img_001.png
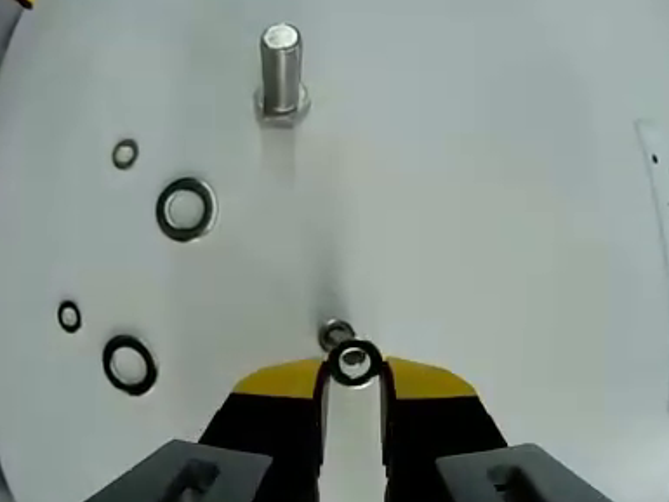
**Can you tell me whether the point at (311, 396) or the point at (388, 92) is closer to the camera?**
the point at (311, 396)

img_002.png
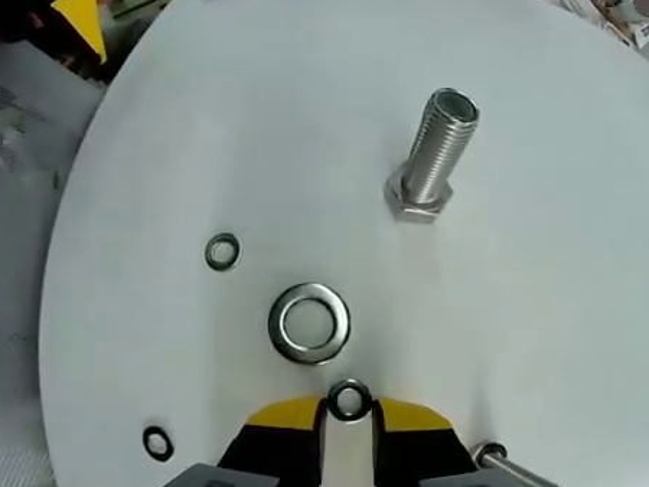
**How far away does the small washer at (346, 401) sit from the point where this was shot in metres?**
0.114m

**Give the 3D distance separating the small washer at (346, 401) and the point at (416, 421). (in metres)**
0.041m

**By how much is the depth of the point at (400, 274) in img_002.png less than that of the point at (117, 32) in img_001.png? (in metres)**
0.059m

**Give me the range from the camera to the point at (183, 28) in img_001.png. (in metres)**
0.199m

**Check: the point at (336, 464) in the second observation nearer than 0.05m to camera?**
no

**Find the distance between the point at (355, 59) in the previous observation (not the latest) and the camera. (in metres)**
0.210m

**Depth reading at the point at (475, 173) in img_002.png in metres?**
0.152m

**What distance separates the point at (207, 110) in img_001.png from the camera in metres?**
0.195m

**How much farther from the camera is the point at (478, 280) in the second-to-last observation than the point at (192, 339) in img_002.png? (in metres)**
0.077m

